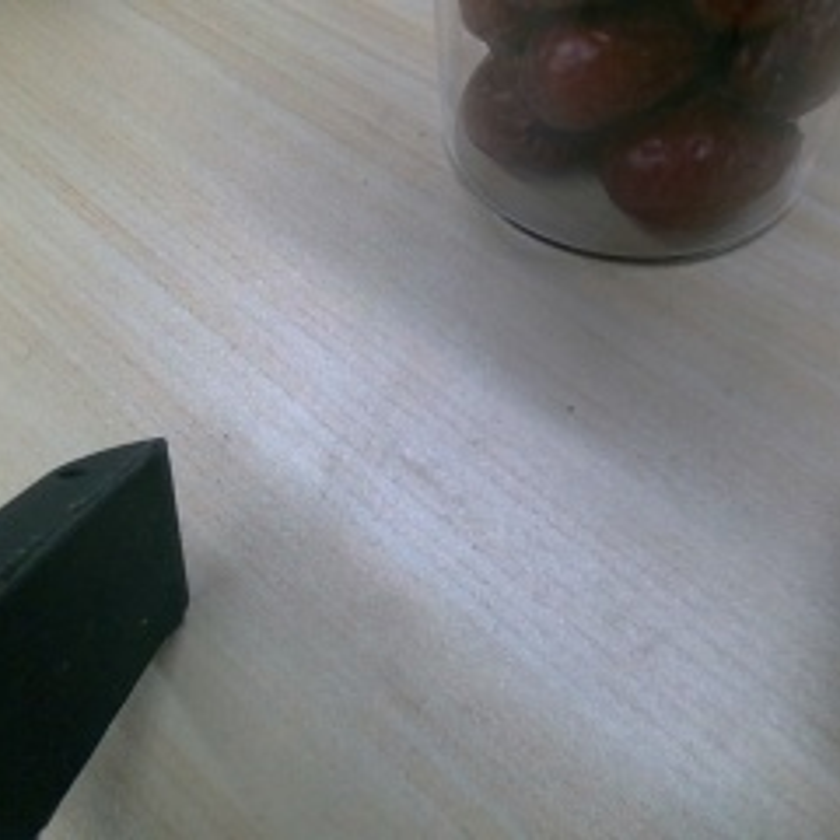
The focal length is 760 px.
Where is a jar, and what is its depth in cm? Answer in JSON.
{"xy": [638, 110], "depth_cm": 9.8}
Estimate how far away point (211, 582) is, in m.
0.098
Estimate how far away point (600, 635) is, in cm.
9.5
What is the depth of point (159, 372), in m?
0.112
